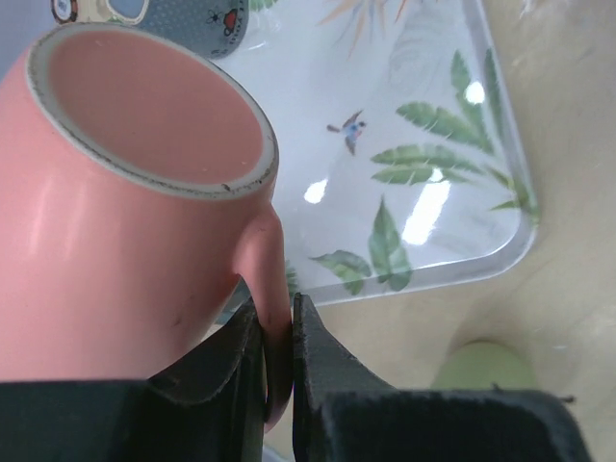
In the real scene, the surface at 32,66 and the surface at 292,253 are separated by 308 millimeters, point to point.
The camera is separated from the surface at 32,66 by 76 millimeters.
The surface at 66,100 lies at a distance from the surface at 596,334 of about 339 millimeters.
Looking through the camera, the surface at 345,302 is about 374 millimeters away.
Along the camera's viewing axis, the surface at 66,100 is 74 millimeters out.
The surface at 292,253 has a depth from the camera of 377 millimeters.
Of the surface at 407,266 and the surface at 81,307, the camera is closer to the surface at 81,307.
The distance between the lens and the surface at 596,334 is 287 millimeters.
